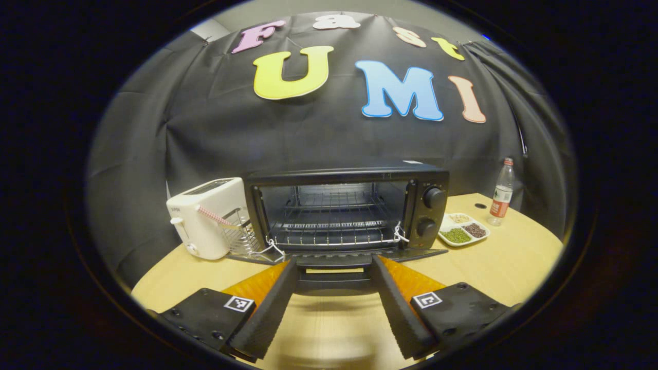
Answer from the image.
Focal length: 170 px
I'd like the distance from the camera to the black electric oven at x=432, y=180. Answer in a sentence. The camera sees the black electric oven at x=432, y=180 at a depth of 23.5 cm.
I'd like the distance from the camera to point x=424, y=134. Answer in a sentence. The camera sees point x=424, y=134 at a depth of 53.4 cm.
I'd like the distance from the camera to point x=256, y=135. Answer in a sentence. The camera sees point x=256, y=135 at a depth of 54.6 cm.
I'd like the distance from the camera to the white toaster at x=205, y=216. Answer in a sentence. The camera sees the white toaster at x=205, y=216 at a depth of 26.5 cm.
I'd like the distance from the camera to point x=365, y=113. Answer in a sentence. The camera sees point x=365, y=113 at a depth of 53.1 cm.
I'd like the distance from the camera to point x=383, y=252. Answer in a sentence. The camera sees point x=383, y=252 at a depth of 29.4 cm.
